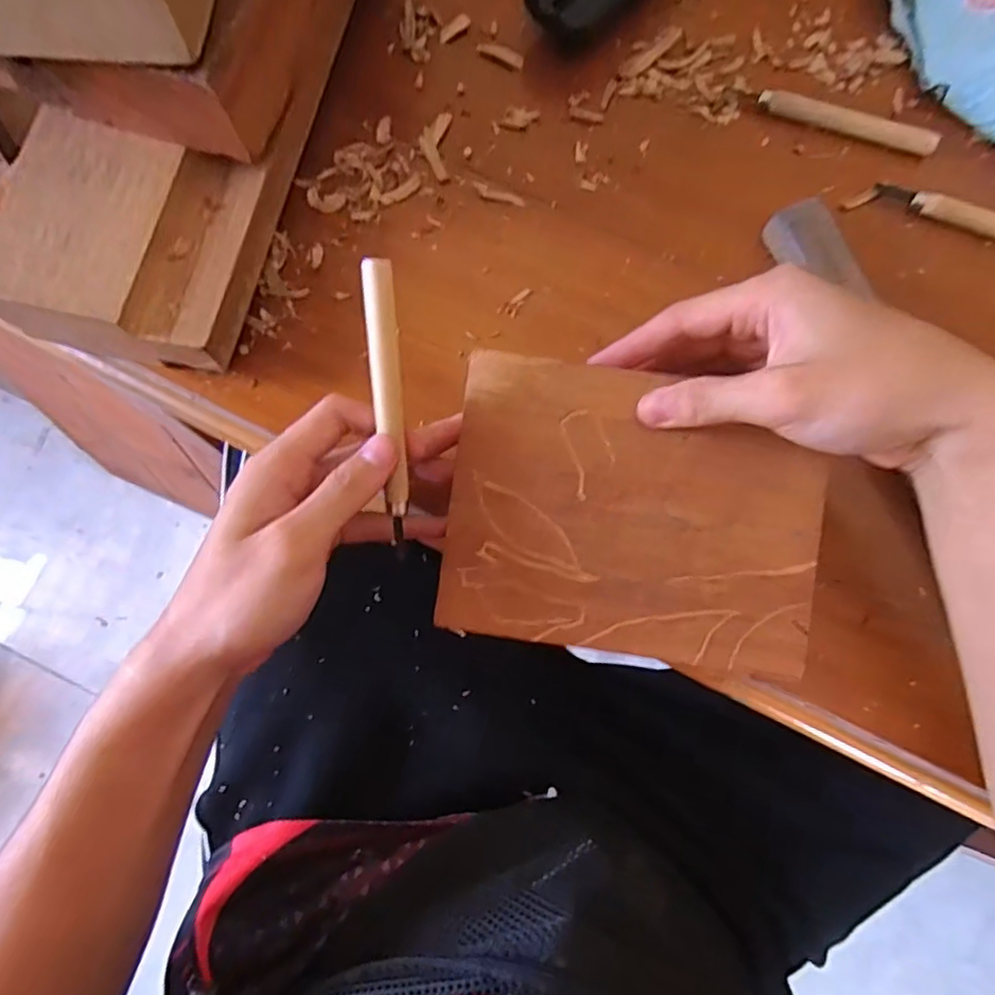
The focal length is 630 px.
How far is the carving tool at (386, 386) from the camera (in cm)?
27.4
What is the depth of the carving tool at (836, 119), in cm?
37.6
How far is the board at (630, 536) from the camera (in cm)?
29.3
